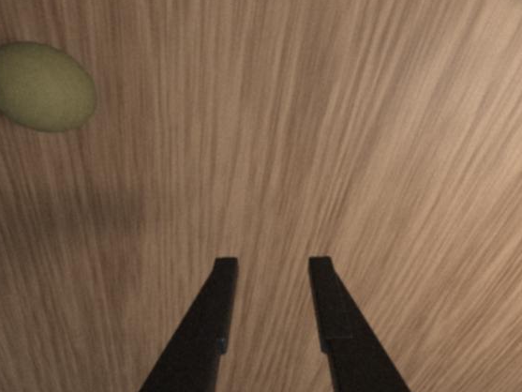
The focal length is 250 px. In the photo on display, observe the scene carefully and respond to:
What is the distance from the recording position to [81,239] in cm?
19.0

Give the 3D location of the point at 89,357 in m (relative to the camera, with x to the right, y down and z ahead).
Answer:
(-0.163, 0.154, 0.256)

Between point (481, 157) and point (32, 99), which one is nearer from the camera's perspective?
point (32, 99)

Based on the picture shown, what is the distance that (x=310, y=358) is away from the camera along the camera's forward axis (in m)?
0.259

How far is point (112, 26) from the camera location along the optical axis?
0.129m

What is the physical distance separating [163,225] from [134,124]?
0.234 ft

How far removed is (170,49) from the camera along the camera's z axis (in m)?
0.133

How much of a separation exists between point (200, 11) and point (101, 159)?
0.104 metres

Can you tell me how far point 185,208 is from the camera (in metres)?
0.178

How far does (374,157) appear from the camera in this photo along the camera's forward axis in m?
0.158

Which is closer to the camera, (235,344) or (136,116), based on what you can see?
(136,116)

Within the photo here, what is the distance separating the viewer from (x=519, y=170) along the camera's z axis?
6.35 inches

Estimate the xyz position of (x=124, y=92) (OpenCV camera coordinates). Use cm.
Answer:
(-7.6, -5.8, 14.3)

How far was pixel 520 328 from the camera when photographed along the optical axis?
0.238m

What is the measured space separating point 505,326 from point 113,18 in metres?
0.395

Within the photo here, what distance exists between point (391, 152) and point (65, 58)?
18.0 cm

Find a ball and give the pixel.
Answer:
(38, 86)
